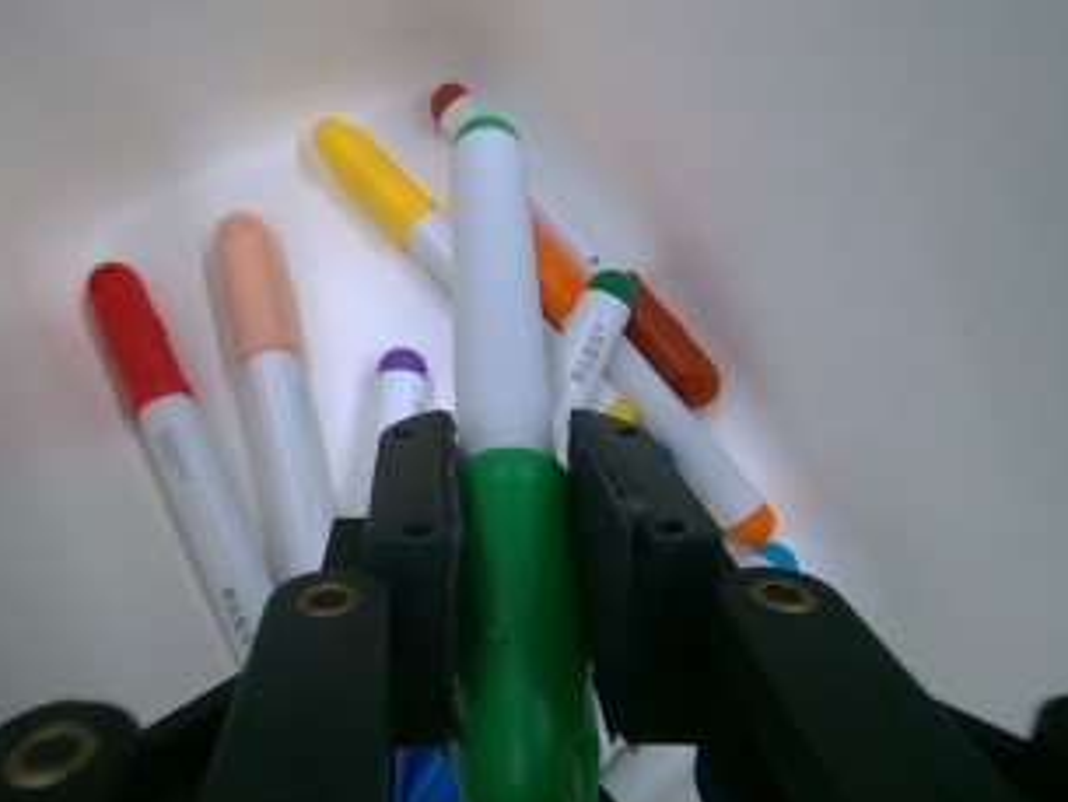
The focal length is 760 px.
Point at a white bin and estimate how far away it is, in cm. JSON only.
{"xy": [880, 176], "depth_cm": 16.8}
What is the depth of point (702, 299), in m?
0.232
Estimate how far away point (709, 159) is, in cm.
20.5
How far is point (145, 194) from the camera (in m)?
0.226
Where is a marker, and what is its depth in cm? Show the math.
Pixel: (225, 555)
Edges: (159, 469), (210, 446)
Apparent span = √((210 − 159)² + (469 − 446)²) = 56 px
True span ≈ 1.5 cm
Depth = focal length × true span ÷ apparent span = 760 × 1.5 ÷ 56 = 20.4 cm
